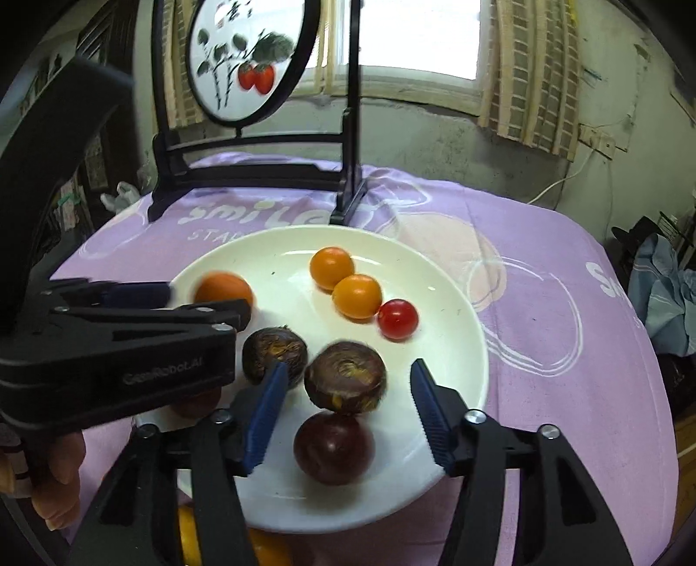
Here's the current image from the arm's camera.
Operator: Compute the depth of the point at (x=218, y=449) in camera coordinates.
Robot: 2.4 in
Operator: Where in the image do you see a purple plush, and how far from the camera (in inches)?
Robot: I don't see a purple plush.
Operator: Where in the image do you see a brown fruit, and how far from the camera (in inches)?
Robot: (x=345, y=377), 4.9 in
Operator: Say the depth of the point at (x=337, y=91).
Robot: 28.6 in
